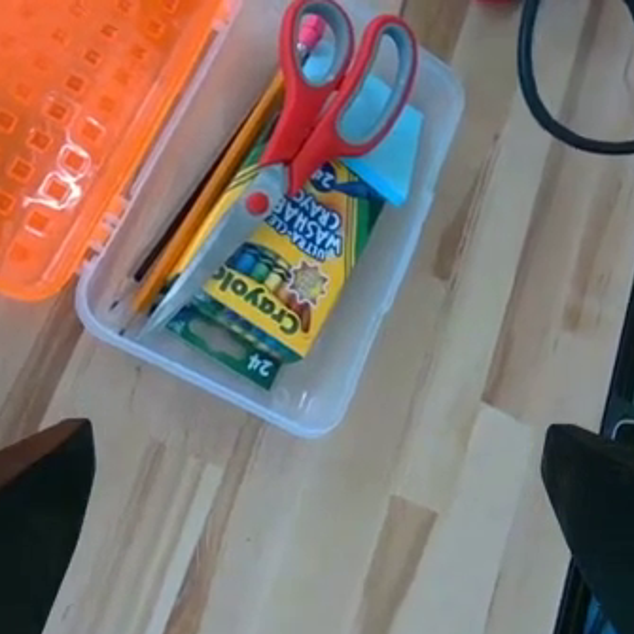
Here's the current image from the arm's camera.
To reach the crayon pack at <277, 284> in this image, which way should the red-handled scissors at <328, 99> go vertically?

down

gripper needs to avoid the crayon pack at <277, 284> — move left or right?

right

